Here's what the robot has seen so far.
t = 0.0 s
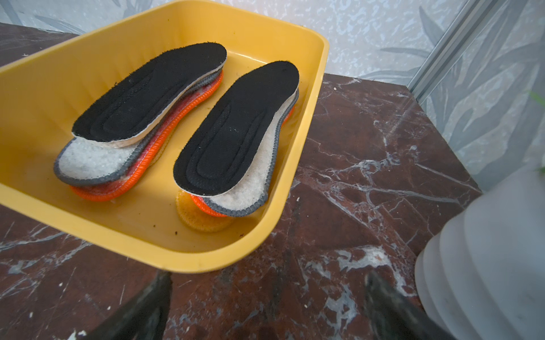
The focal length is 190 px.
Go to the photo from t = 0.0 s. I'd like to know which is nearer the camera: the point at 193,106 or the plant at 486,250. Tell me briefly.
Looks like the plant at 486,250.
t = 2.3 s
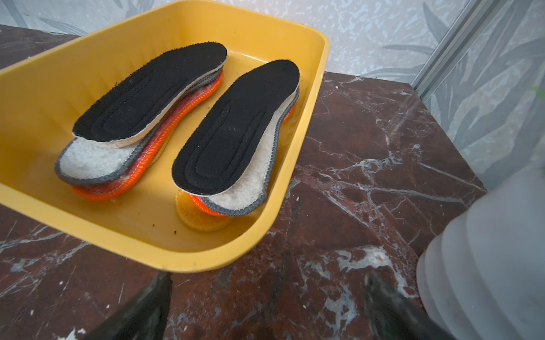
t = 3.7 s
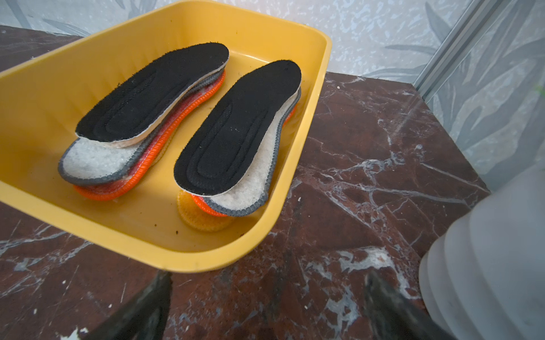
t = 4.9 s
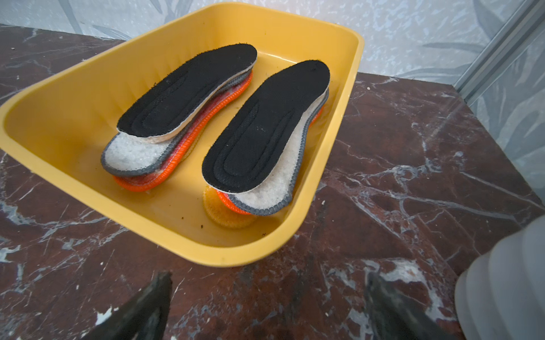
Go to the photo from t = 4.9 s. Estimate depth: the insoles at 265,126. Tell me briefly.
Its depth is about 20.1cm.
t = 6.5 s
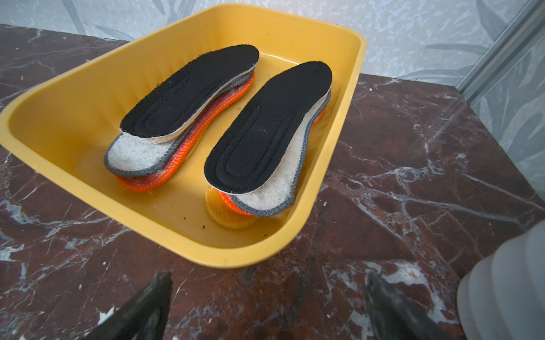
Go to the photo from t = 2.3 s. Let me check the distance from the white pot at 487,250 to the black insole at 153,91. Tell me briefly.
29.9cm
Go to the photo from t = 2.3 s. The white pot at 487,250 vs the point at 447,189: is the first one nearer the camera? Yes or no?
yes
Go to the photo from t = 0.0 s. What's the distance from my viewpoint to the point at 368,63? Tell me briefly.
40.2cm from the camera.
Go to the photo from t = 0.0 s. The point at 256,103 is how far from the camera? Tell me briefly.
Roughly 22.3cm from the viewpoint.
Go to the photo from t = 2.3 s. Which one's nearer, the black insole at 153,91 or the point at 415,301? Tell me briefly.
The point at 415,301 is closer.
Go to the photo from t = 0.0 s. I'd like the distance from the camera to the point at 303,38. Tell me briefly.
The camera is 30.2cm from the point at 303,38.
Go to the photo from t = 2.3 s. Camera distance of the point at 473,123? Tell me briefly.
I'd say 32.5cm.
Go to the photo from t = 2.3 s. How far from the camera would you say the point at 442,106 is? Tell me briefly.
Maybe 38.3cm.
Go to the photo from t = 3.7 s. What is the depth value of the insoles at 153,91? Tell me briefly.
Close to 21.7cm.
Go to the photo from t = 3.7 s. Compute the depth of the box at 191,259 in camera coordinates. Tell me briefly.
Looks like 9.3cm.
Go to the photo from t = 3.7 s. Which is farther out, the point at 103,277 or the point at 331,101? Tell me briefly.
The point at 331,101 is further.
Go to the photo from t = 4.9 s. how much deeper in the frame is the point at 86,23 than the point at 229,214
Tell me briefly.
Approximately 23.3cm.
